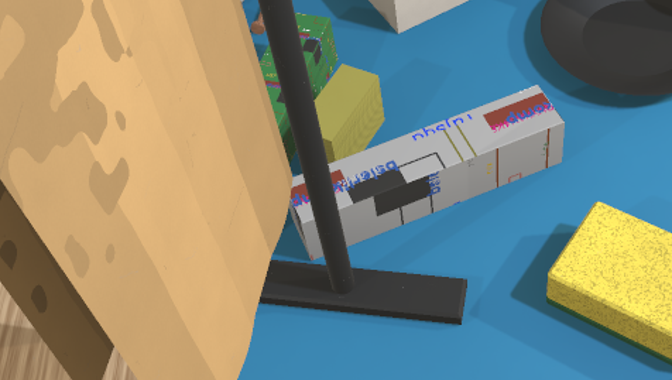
What distance separates the point at column 398, row 119 from the camera? Roughly is fine. Answer in a sentence. Answer: The distance between the camera and the point at column 398, row 119 comes out to 751 mm.
What distance separates the point at column 44, row 260 from the camera? Roughly is fine. Answer in a sentence. Answer: The distance between the camera and the point at column 44, row 260 comes out to 299 mm.
What distance separates the point at column 565, row 43 from the camera? Roughly is fine. Answer in a sentence. Answer: The distance between the camera and the point at column 565, row 43 comes out to 761 mm.
